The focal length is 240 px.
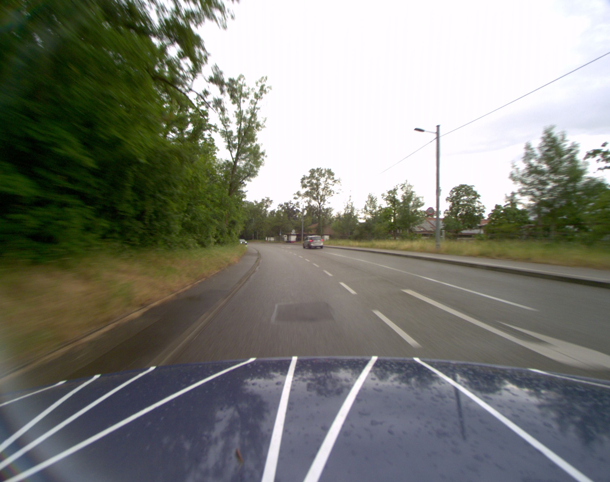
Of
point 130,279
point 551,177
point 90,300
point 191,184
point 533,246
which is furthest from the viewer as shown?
point 551,177

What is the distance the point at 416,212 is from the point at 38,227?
104ft

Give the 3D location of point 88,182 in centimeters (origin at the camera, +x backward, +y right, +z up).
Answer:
(-534, -510, 137)

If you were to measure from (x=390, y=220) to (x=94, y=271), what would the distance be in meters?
63.9

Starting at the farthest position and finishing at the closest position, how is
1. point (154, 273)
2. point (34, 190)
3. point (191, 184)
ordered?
1. point (191, 184)
2. point (154, 273)
3. point (34, 190)

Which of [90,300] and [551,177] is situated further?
[551,177]

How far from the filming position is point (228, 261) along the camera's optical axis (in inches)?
468

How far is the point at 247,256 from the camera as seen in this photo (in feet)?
61.3

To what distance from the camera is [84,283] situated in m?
4.77

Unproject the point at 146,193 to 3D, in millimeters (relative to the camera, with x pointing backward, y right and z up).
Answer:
(-6885, -4775, 1417)

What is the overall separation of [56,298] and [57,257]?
1.30 meters

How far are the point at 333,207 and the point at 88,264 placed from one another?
1943 inches

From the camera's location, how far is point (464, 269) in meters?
10.2

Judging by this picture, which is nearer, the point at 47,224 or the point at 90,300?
the point at 90,300

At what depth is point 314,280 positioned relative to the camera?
909 cm

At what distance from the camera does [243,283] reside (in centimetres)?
847

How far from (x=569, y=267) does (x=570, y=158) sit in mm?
10394

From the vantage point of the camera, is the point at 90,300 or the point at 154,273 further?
the point at 154,273

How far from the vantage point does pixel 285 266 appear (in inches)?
531

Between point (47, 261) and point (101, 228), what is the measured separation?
1.27 meters

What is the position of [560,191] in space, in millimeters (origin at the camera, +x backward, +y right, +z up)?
(-14280, 14733, 2844)

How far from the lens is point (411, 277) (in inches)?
357

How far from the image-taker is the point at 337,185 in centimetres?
5188
